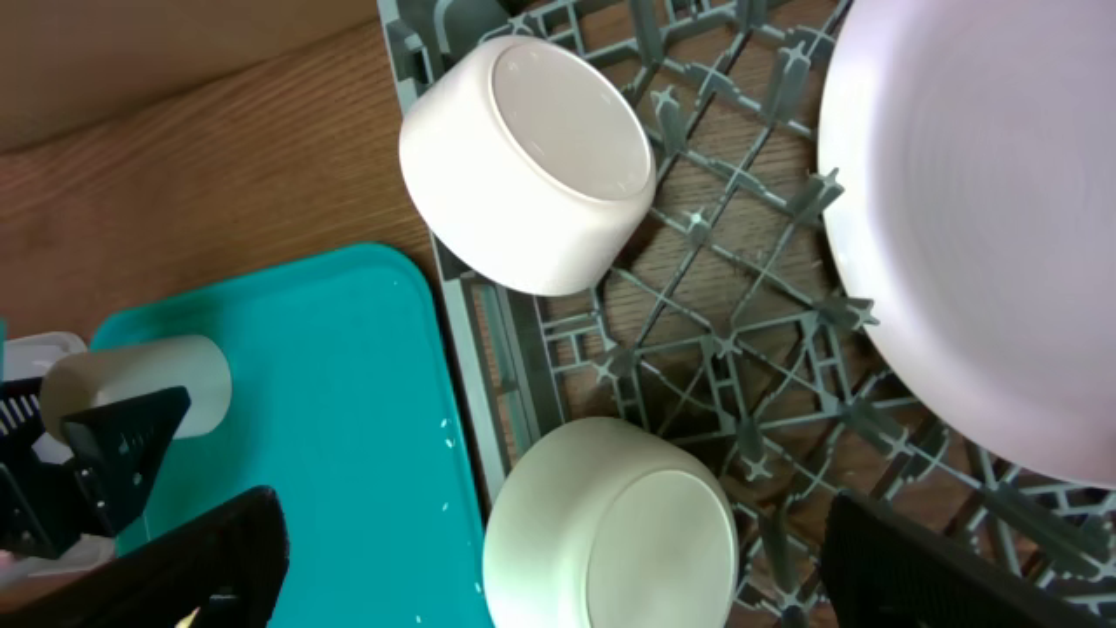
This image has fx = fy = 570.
Relative to the white cup located at <525, 149>, where is the plate located at <966, 140> along the camera's left/right, up/down and forward/back axes? Answer in centimetres. -> 18 centimeters to the right, then 1 centimeter up, then 2 centimeters forward
Is the white cup located at <525, 149> skinnier than 7.7 centimeters? (yes/no) -> No
